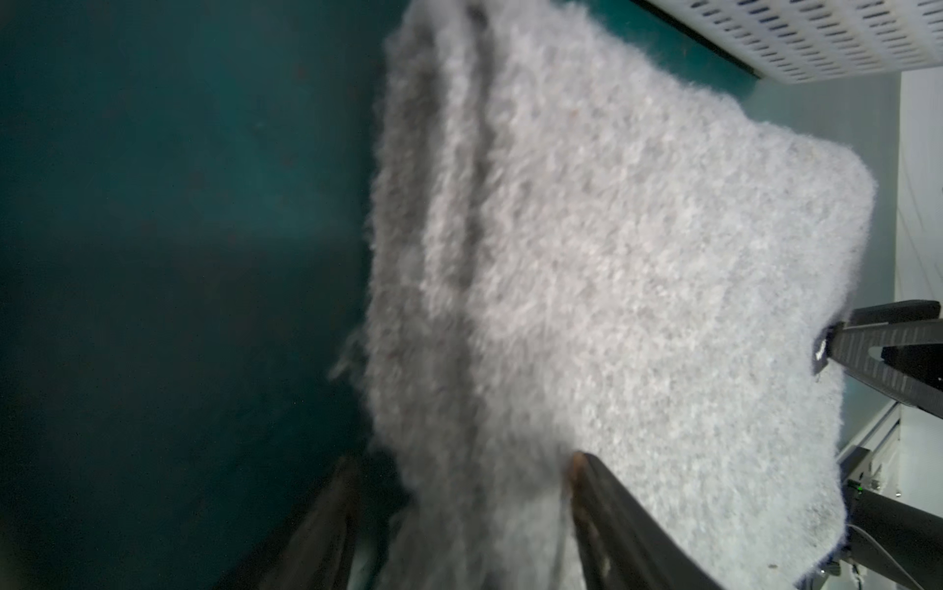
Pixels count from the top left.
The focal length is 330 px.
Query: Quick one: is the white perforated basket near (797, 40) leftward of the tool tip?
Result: Nope
